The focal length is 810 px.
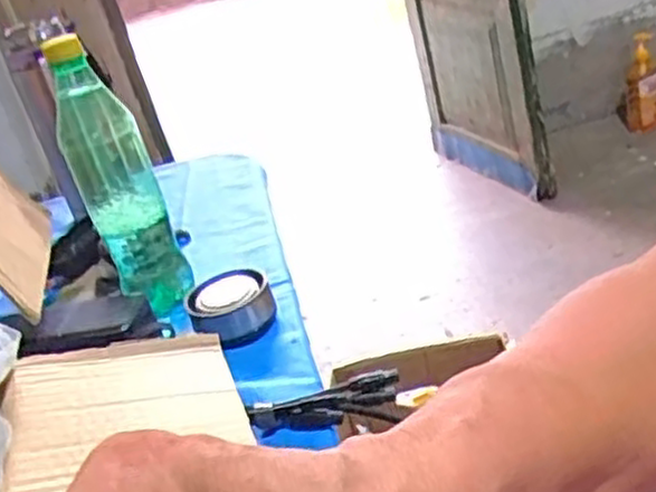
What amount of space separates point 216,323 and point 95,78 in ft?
0.674

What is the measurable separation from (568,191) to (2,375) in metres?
1.593

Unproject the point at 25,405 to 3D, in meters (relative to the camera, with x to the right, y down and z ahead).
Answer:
(-0.168, 0.088, 0.452)

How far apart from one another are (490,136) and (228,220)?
4.187 ft

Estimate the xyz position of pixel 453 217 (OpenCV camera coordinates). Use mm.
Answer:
(299, -68, 1926)

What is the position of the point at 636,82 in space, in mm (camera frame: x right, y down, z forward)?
(768, -408, 2000)

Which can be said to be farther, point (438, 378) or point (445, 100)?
point (445, 100)

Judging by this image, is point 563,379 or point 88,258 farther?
point 88,258

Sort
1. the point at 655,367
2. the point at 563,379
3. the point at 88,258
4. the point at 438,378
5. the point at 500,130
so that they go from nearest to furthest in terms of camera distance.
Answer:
the point at 563,379 < the point at 655,367 < the point at 88,258 < the point at 438,378 < the point at 500,130

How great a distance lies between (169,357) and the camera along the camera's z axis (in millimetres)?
494

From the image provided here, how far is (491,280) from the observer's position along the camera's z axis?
5.633ft

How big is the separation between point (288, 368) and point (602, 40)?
1.771 metres

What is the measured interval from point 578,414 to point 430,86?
1.929m

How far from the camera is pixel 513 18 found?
66.63 inches

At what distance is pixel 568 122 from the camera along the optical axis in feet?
6.911

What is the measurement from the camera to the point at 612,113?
215.1cm

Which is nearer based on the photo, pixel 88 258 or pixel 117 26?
pixel 88 258

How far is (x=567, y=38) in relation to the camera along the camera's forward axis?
2.015 meters

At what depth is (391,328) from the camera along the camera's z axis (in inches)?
66.13

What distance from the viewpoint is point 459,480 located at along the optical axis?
206 millimetres

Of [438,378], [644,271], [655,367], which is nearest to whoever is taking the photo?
[655,367]

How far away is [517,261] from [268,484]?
1621mm

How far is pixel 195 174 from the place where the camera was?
0.957m
